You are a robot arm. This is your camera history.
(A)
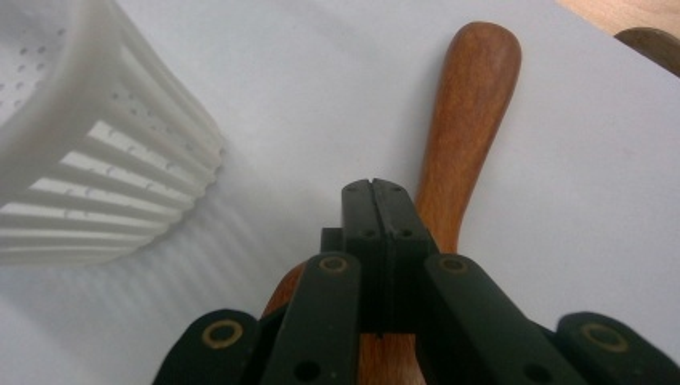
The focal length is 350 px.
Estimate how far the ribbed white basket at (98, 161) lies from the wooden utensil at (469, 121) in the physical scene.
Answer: About 0.117 m, straight-line.
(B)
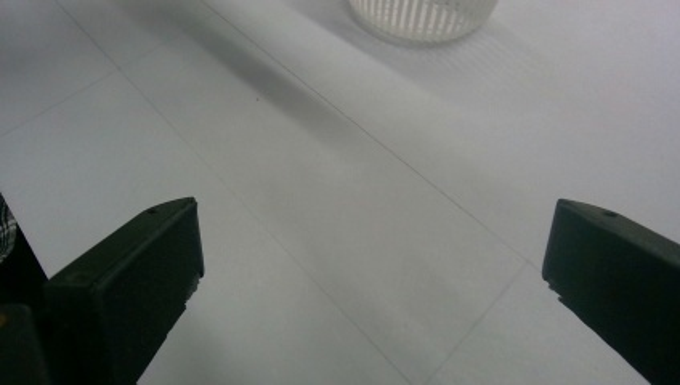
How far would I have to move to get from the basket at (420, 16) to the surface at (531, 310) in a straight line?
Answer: Looks like 0.203 m.
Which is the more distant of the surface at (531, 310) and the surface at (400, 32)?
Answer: The surface at (400, 32) is farther.
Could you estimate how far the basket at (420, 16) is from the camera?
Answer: Roughly 0.247 m from the viewpoint.
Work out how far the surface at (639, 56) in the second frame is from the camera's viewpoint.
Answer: Approximately 0.261 m.
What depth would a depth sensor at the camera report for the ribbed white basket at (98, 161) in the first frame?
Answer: Around 0.073 m.
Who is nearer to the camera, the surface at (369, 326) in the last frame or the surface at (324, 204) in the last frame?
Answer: The surface at (369, 326) in the last frame.
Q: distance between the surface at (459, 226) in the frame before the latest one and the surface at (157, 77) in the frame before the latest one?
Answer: About 0.108 m apart.
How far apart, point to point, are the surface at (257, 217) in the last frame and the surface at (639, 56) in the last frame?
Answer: Just about 0.303 m.
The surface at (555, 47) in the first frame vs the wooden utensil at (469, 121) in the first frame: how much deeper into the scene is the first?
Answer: It's 0.023 m farther away.
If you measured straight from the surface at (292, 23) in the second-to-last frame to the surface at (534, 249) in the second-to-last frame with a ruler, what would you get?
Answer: Roughly 0.142 m in a straight line.
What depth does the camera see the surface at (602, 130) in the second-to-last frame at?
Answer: 0.147 m, roughly.
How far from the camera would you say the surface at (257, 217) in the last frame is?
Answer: Its depth is about 0.212 m.
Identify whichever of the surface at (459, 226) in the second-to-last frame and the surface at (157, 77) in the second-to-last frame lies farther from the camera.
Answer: The surface at (459, 226) in the second-to-last frame is the more distant one.
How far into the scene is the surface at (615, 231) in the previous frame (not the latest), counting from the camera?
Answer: Somewhere near 0.140 m.
